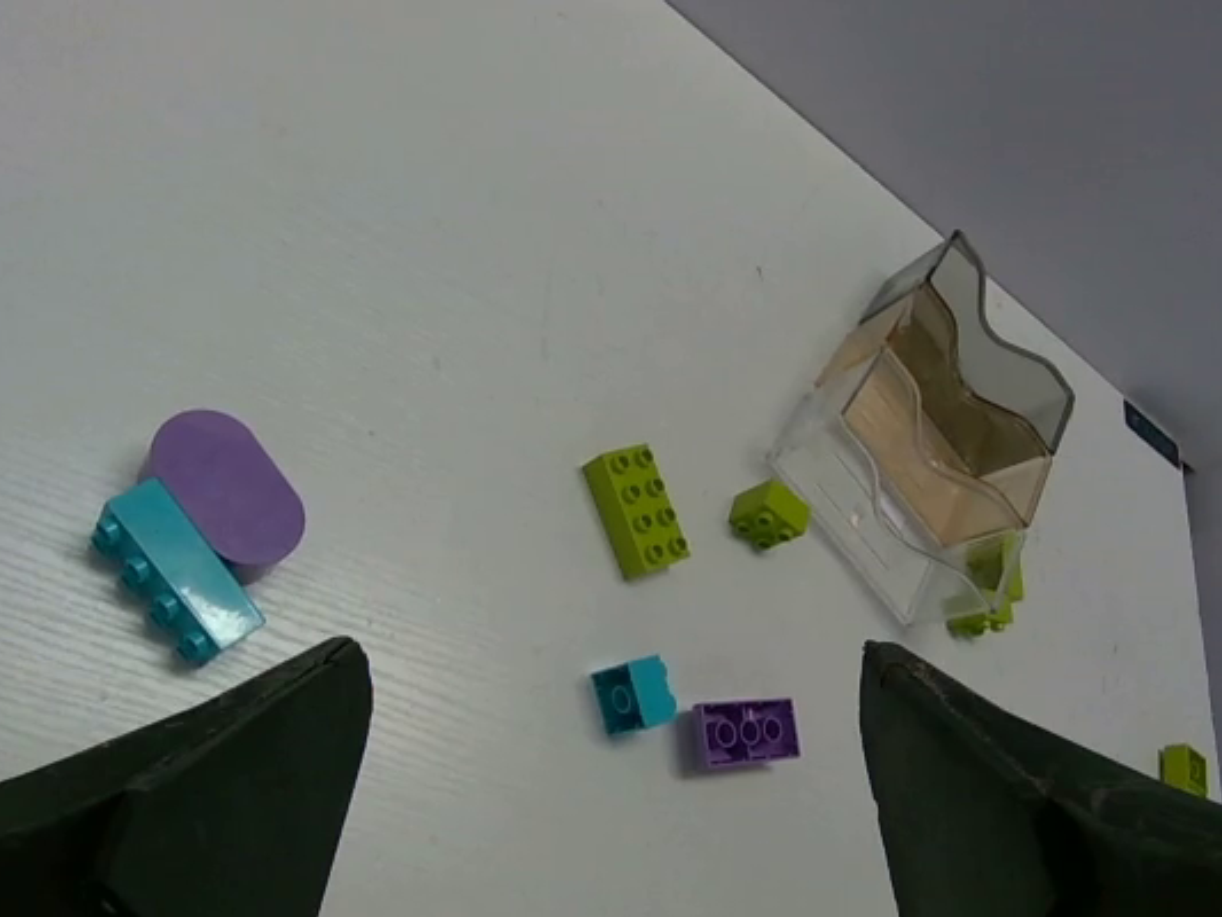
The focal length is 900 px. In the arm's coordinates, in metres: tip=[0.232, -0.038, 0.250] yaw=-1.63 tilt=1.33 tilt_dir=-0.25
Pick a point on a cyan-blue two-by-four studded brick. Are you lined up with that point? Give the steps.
Cyan-blue two-by-four studded brick: at (193, 597)
Going straight down, the gripper lands at: (230, 796)
Error right in the image ≈ -0.031 m
Error up in the image ≈ 0.062 m
Image right, in the arm's axes = (cos(yaw), sin(yaw)) = (cos(-1.63), sin(-1.63)) = (-0.059, -0.998)
Image up, in the arm's axes = (-sin(yaw), cos(yaw)) = (0.998, -0.059)
Move = error right * image right + error up * image up = -0.031 * (-0.059, -0.998) + 0.062 * (0.998, -0.059) = (0.064, 0.027) m
Target = tip + move = (0.232, -0.038) + (0.064, 0.027) = (0.296, -0.011) m
Length of the move = sqrt(0.064^2 + 0.027^2) = 0.069 m
Lined up (within 0.02 m)? 0.069 >= 0.02, so no
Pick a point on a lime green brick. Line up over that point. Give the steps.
Lime green brick: at (627, 487)
Going straight down, the gripper lands at: (230, 796)
Error right in the image ≈ 0.155 m
Error up in the image ≈ 0.160 m
Image right, in the arm's axes = (cos(yaw), sin(yaw)) = (cos(-1.63), sin(-1.63)) = (-0.059, -0.998)
Image up, in the arm's axes = (-sin(yaw), cos(yaw)) = (0.998, -0.059)
Move = error right * image right + error up * image up = 0.155 * (-0.059, -0.998) + 0.160 * (0.998, -0.059) = (0.151, -0.164) m
Target = tip + move = (0.232, -0.038) + (0.151, -0.164) = (0.383, -0.202) m
Length of the move = sqrt(0.151^2 + (-0.164)^2) = 0.223 m
Lined up already (within 0.02 m)? 0.223 >= 0.02, so no
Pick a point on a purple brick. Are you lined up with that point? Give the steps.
Purple brick: at (748, 732)
Going straight down, the gripper lands at: (230, 796)
Error right in the image ≈ 0.239 m
Error up in the image ≈ 0.048 m
Image right, in the arm's axes = (cos(yaw), sin(yaw)) = (cos(-1.63), sin(-1.63)) = (-0.059, -0.998)
Image up, in the arm's axes = (-sin(yaw), cos(yaw)) = (0.998, -0.059)
Move = error right * image right + error up * image up = 0.239 * (-0.059, -0.998) + 0.048 * (0.998, -0.059) = (0.034, -0.241) m
Target = tip + move = (0.232, -0.038) + (0.034, -0.241) = (0.266, -0.279) m
Length of the move = sqrt(0.034^2 + (-0.241)^2) = 0.243 m
Lined up (within 0.02 m)? 0.243 >= 0.02, so no
